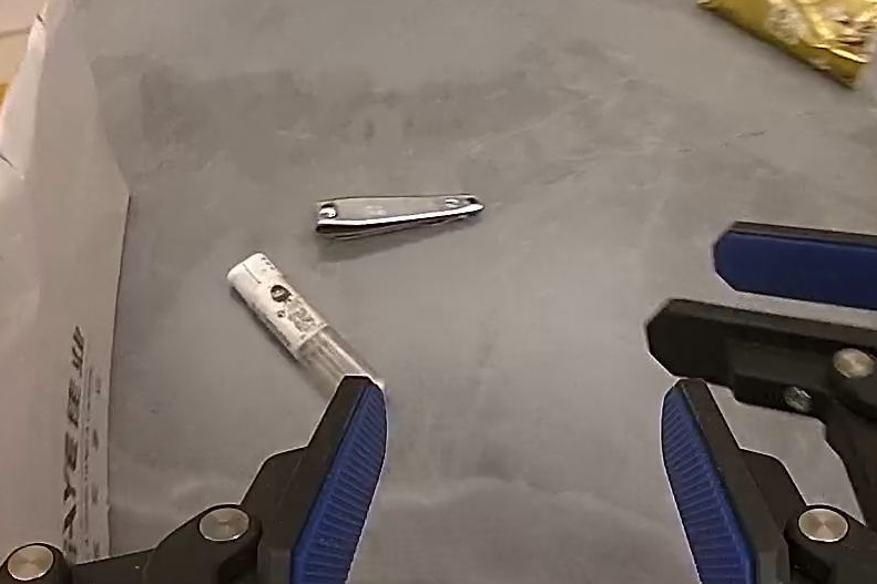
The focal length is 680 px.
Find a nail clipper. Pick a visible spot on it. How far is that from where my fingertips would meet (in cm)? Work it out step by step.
Where the fingertips would meet: pixel (521, 393), depth ≈ 13.1 cm
Nail clipper: pixel (398, 214), depth ≈ 29.7 cm
Ahead = object depth − fingertip depth = 29.7 − 13.1 = 16.6 cm
Right of the fingertips ≈ -5.4 cm
Down from the fingertips ≈ -3.6 cm
Straight-line distance = √(ahead² + right² + down²) = √(16.6² + (-5.4)² + (-3.6)²) = 17.8 cm
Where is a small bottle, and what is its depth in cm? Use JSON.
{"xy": [302, 321], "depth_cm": 25.0}
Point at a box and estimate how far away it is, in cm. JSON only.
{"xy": [24, 242], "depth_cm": 15.3}
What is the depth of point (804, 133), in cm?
40.4
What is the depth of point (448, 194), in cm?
31.9
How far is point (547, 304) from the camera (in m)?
0.29
